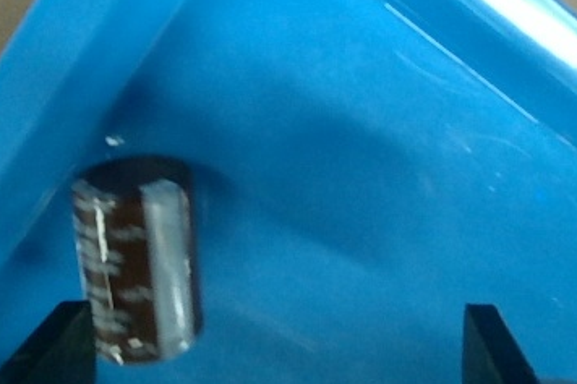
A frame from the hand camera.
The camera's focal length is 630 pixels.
Q: What is the real-world size of the dark brown electrolytic capacitor at its longest? In cm, please. Answer in a sentence.
A: I'd guess 5.0 cm.
Q: To grasp the dark brown electrolytic capacitor, what opening width is needed? In cm, please. Tell me briefly.
A: About 2.6 cm, judging by the image.
Q: distance from camera to the dark brown electrolytic capacitor? In cm, please. Answer in a sentence.
A: I'd say 14.6 cm.
